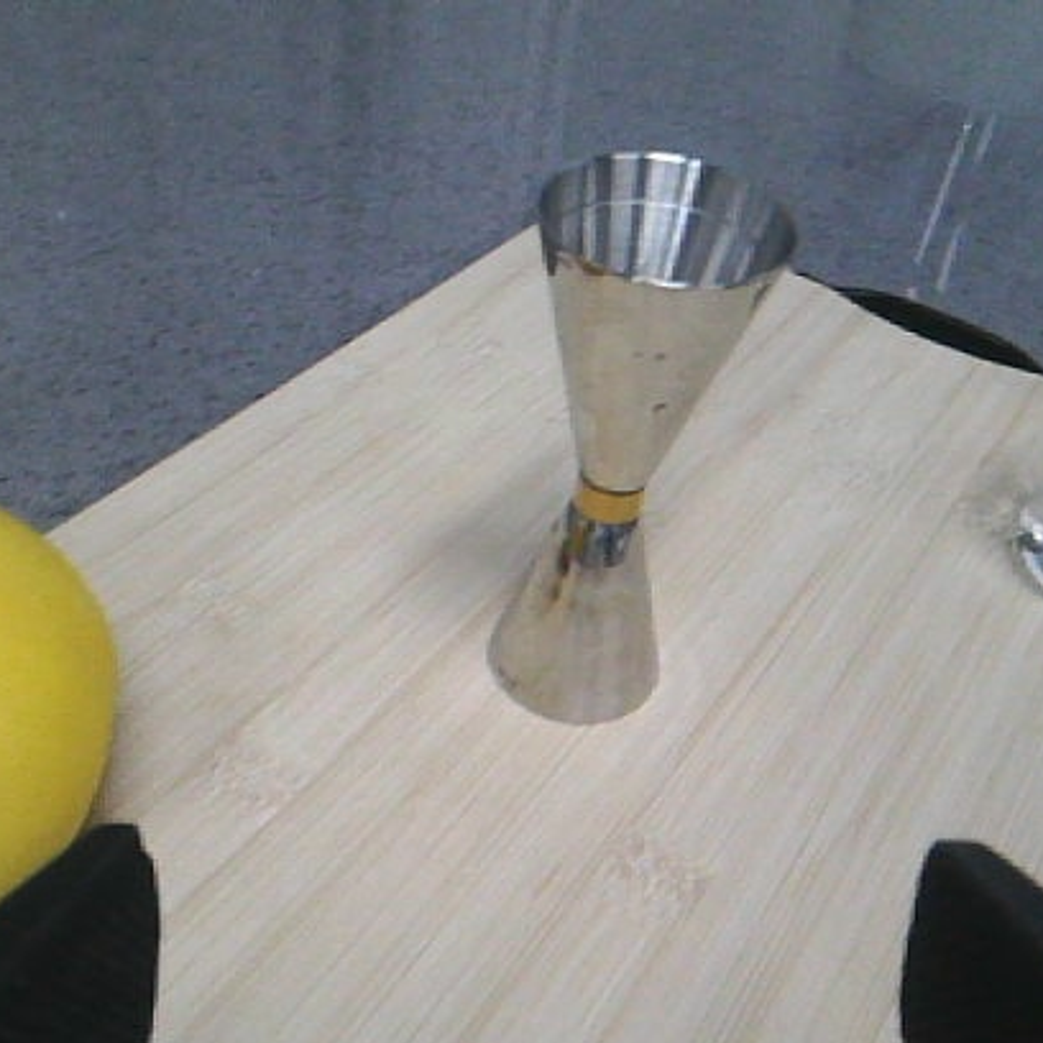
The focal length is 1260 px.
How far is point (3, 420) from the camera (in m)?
0.366
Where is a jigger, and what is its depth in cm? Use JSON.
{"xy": [663, 249], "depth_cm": 24.1}
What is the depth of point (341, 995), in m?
0.231
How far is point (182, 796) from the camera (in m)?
0.257
